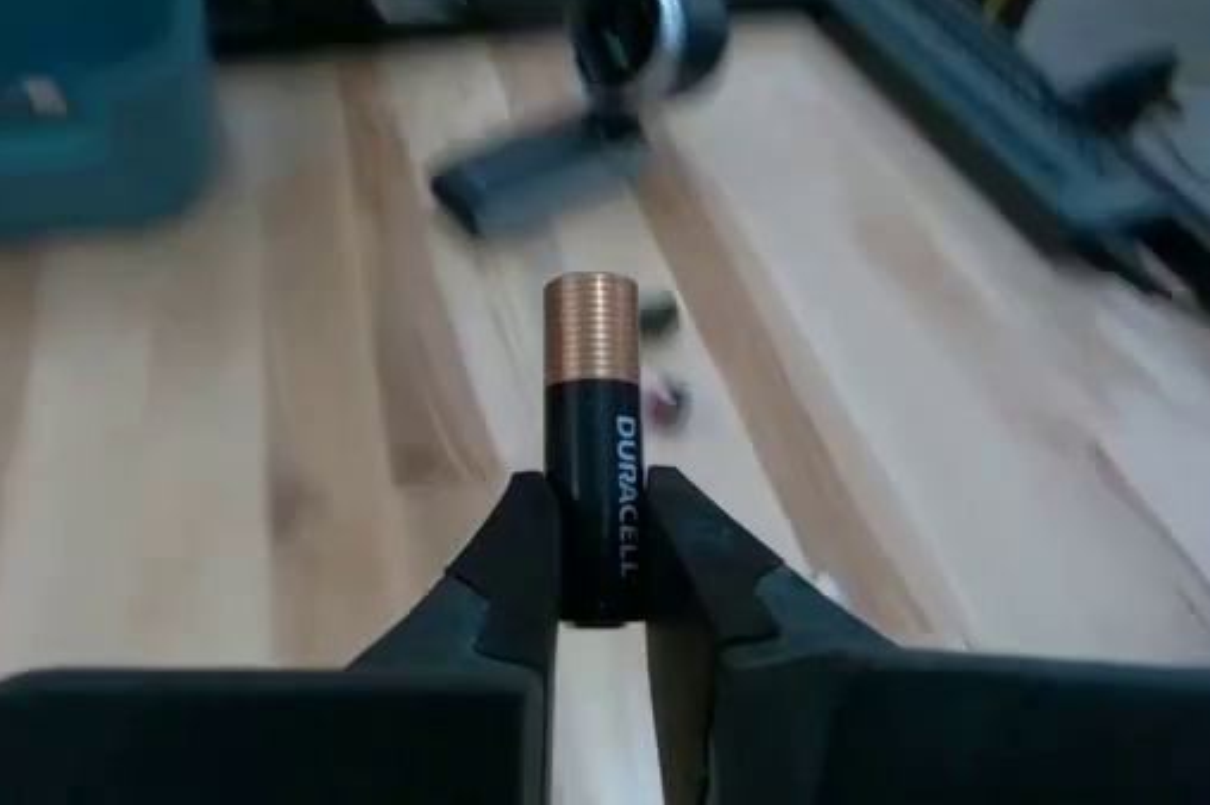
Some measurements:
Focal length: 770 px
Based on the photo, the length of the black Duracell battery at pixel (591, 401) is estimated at 4.8 centimeters.
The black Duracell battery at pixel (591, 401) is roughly 1.3 centimeters across.
